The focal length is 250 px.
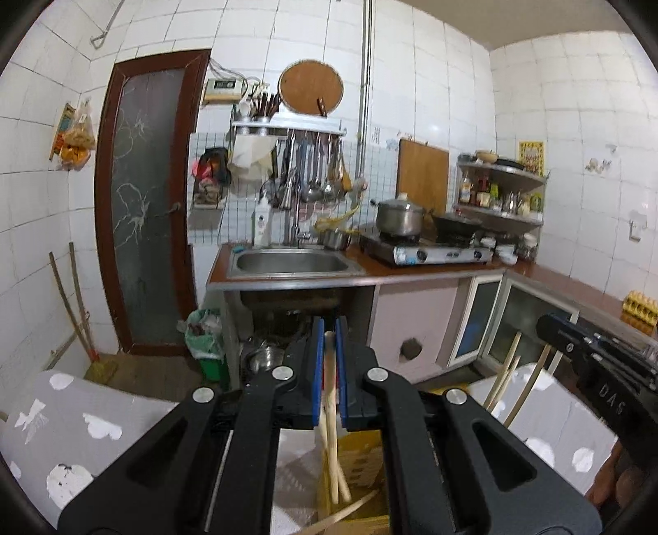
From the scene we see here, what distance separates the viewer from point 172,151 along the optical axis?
3.477 feet

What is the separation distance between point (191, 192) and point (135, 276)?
62.1 centimetres

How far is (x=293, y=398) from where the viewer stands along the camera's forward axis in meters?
0.067

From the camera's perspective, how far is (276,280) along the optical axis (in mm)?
829

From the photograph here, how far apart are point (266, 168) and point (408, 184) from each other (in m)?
0.883

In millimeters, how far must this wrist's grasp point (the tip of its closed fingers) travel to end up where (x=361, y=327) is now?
973

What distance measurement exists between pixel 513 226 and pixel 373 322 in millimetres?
1492

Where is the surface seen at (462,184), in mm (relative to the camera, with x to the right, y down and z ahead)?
(978, -575, 1625)

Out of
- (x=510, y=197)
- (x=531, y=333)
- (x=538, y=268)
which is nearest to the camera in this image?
(x=531, y=333)

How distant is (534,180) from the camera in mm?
1339

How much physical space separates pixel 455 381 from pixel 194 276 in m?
1.640

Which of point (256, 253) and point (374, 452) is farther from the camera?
point (256, 253)

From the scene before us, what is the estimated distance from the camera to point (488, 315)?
1.295 metres

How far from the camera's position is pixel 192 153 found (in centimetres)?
108.6

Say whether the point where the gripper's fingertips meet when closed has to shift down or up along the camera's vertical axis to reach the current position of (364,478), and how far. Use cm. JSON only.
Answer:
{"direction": "down", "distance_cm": 18.6}

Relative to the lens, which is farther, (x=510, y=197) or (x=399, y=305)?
(x=510, y=197)

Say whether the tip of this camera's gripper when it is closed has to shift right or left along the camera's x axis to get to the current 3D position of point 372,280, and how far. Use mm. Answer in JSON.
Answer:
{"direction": "right", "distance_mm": 161}

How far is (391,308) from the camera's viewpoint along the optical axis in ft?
3.491

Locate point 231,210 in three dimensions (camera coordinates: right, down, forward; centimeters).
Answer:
(-51.4, -27.0, 124.6)

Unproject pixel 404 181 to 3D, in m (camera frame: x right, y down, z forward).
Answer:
(0.470, -0.506, 1.483)

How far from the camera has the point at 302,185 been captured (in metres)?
1.247

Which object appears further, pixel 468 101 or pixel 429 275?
pixel 468 101

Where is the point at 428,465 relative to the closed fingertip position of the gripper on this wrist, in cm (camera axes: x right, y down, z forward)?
(2.1, 0.8, -9.3)

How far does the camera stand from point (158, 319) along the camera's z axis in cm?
128.8

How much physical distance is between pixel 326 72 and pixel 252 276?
1.192m

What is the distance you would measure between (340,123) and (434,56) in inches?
42.16

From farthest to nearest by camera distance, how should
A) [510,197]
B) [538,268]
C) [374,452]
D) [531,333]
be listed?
1. [510,197]
2. [538,268]
3. [531,333]
4. [374,452]
